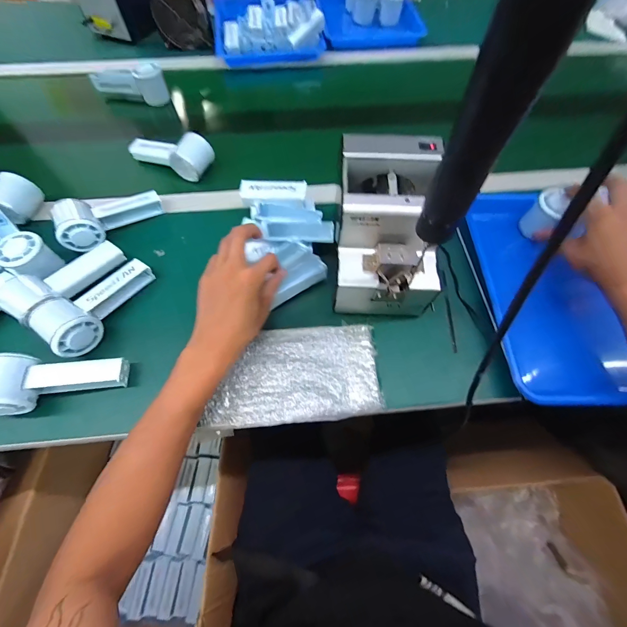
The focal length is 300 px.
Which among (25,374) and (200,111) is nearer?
(25,374)

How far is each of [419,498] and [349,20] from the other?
1170mm

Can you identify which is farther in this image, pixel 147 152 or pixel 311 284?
pixel 147 152

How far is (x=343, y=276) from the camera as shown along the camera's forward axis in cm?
36.7

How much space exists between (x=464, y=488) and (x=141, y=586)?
85.2 centimetres

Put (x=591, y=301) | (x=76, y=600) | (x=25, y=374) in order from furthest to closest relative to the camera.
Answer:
(x=591, y=301) → (x=25, y=374) → (x=76, y=600)

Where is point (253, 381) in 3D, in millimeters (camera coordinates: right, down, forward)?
(-76, 86, 386)

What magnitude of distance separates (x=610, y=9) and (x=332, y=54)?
84.6 cm

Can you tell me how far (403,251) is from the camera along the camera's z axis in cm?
35.0

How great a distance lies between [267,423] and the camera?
0.36 metres

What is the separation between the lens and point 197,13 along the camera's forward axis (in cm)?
70.7

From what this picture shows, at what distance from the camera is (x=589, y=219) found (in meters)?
0.39

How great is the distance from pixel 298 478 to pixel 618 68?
4.531 feet

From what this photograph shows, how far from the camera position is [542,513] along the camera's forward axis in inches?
31.67

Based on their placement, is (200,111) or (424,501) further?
(200,111)

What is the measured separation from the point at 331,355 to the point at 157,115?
68.8cm

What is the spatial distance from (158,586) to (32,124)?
1273mm

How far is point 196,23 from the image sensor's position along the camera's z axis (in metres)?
0.71

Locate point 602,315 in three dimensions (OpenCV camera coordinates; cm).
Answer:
(37.4, 0.2, 39.2)

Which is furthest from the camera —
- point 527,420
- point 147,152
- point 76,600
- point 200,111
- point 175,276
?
point 200,111

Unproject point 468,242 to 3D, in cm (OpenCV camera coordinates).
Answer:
(24.0, -11.1, 47.1)

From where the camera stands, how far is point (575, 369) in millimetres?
439

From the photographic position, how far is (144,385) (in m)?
0.45
